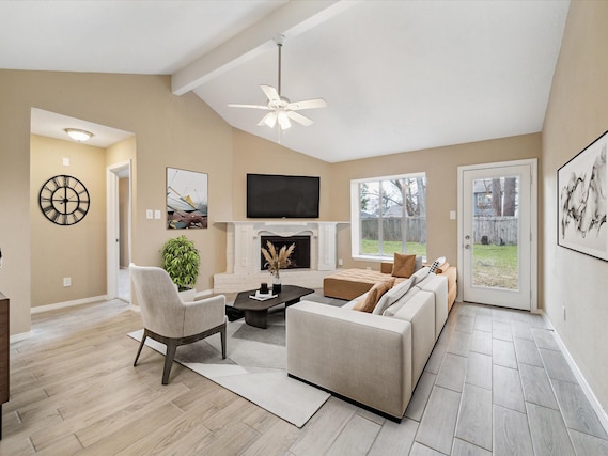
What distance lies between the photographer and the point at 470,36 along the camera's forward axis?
8.40 ft

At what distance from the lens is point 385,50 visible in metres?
2.88

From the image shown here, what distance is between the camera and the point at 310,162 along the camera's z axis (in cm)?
575

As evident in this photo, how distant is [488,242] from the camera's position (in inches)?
161

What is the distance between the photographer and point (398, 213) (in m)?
5.37

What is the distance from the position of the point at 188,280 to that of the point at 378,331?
3.28 meters

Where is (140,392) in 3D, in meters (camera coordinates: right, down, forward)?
(-1.20, 1.21, 2.10)

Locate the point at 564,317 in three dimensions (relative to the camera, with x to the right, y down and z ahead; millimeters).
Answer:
(2527, 870, 2633)

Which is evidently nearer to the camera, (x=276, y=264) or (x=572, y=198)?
(x=572, y=198)

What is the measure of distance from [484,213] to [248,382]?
13.0 feet

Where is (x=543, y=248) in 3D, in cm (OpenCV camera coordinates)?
(323, 27, 367)

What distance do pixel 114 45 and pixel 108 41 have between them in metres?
0.11

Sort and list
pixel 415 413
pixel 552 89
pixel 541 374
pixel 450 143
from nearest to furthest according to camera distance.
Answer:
pixel 415 413
pixel 541 374
pixel 552 89
pixel 450 143

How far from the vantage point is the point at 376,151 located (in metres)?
5.13

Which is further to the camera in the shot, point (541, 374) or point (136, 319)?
point (136, 319)

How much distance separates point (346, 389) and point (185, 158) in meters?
4.00

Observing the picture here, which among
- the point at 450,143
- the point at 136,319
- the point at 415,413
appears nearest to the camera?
the point at 415,413

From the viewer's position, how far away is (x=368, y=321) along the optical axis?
6.14 ft

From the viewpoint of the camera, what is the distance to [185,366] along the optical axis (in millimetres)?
2444

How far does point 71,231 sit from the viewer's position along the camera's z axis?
430 cm

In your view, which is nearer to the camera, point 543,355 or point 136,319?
point 543,355

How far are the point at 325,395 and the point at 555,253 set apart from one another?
115 inches

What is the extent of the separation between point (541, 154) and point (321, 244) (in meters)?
3.65
